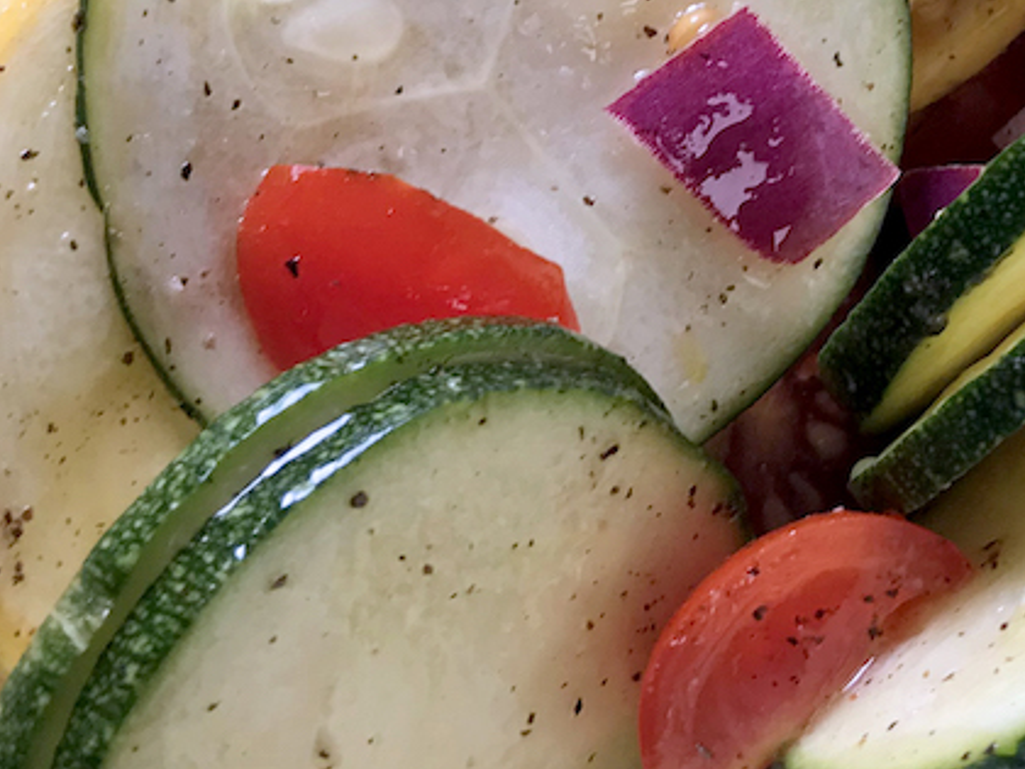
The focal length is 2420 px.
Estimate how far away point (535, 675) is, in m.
0.145
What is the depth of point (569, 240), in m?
0.157
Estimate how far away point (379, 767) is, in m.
0.139
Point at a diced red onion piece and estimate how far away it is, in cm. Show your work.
Location: (757, 140)
Opposite edges: (665, 64), (850, 218)
Size in the image = √((850 − 665)² + (218 − 64)²) = 241 px
Actual size ≈ 1.6 cm
Depth = focal length × actual size ÷ size in the image = 2420 × 1.6 ÷ 241 = 16.1 cm
